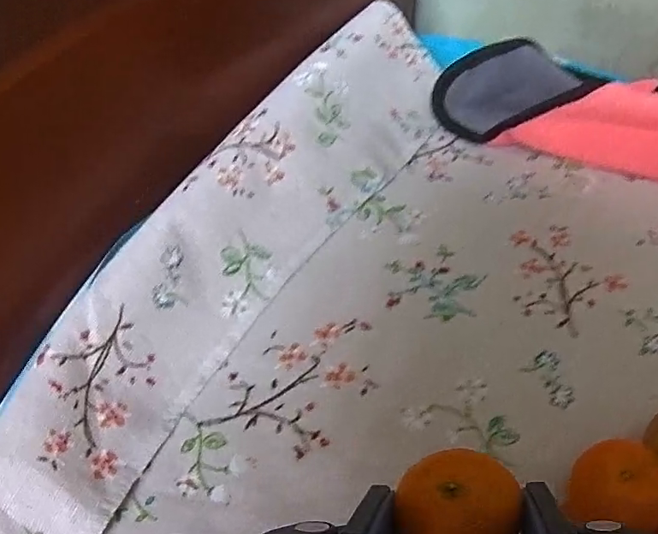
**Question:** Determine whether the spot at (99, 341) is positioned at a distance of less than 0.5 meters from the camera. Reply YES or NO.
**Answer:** YES

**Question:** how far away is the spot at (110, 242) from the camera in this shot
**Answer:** roughly 0.24 meters

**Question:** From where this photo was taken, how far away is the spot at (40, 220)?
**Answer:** roughly 0.21 meters

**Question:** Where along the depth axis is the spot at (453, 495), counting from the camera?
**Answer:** roughly 0.13 meters

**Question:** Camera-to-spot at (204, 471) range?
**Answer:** roughly 0.20 meters

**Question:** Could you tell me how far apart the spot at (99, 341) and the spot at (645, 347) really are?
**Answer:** roughly 0.20 meters

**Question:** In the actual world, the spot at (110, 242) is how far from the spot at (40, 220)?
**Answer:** roughly 0.04 meters

